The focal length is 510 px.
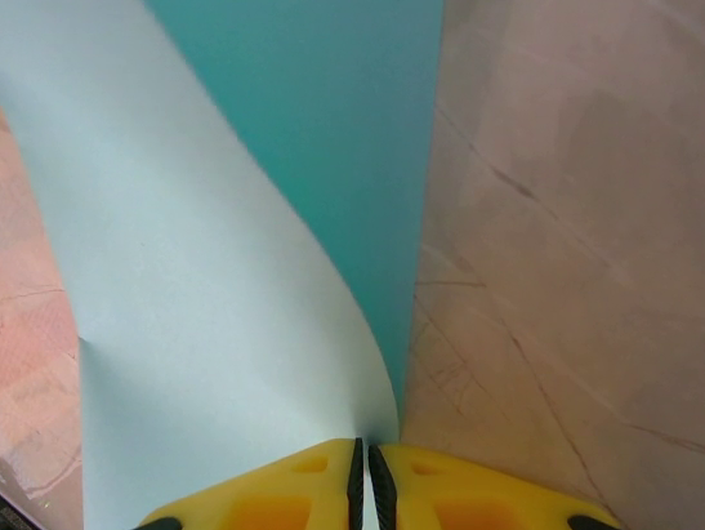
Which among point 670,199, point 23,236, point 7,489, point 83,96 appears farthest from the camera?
point 7,489

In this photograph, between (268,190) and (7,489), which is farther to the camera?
(7,489)

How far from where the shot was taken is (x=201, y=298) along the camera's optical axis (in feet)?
0.32

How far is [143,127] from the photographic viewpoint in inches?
3.28

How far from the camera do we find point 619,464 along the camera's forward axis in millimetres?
62

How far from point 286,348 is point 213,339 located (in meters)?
0.02

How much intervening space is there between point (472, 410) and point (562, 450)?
1.3 centimetres

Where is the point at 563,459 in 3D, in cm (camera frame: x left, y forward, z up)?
(-2.9, 6.7, -2.6)

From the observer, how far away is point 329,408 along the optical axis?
0.09m

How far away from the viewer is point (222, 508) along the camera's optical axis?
0.214 feet

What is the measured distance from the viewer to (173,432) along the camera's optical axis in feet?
0.45

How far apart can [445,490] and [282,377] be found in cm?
3.9

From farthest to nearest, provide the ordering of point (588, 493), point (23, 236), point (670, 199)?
1. point (23, 236)
2. point (588, 493)
3. point (670, 199)

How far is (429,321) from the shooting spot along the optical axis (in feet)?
0.23

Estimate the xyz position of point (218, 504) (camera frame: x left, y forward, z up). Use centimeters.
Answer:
(1.8, 6.6, -3.1)

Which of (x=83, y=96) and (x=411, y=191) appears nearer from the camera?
(x=411, y=191)

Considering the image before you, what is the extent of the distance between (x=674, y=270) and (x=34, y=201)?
130mm

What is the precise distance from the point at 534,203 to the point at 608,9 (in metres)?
0.02

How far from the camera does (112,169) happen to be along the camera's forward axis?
9.5 centimetres

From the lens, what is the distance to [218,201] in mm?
82

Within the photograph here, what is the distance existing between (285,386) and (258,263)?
0.088ft

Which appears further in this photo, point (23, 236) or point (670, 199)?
point (23, 236)

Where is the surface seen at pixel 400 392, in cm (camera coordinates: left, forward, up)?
(-0.8, 7.9, -2.0)
